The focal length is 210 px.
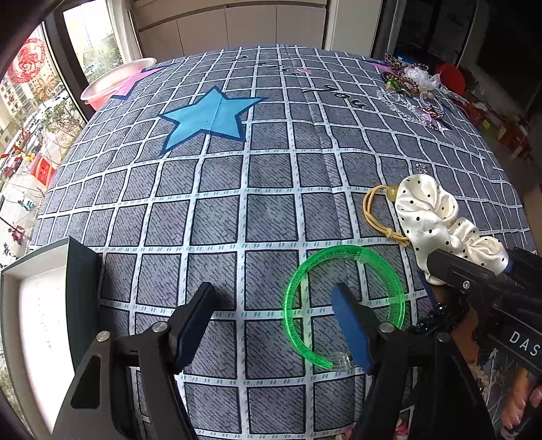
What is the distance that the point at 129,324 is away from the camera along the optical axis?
10.9 cm

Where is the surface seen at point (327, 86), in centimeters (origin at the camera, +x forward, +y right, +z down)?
(22.9, 7.4, -19.9)

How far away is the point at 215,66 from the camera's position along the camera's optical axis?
0.878 feet

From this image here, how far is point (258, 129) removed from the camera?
0.601ft

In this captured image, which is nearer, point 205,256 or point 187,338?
point 187,338

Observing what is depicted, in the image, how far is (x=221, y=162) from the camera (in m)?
0.164

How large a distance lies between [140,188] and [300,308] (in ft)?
0.539

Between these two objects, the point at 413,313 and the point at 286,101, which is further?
the point at 286,101

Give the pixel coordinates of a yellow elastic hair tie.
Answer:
[376,217]

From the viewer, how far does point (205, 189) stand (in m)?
0.154

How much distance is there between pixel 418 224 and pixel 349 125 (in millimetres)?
131

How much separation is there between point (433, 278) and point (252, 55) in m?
0.432

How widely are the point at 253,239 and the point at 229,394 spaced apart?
0.334 ft

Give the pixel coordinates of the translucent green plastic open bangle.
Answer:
[397, 299]

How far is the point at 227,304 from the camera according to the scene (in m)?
0.119

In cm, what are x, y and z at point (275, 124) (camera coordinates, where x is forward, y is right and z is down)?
(18.6, 0.2, -10.5)

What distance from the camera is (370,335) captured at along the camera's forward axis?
0.070 metres

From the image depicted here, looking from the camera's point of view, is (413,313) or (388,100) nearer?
(413,313)

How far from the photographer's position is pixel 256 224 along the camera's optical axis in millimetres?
141
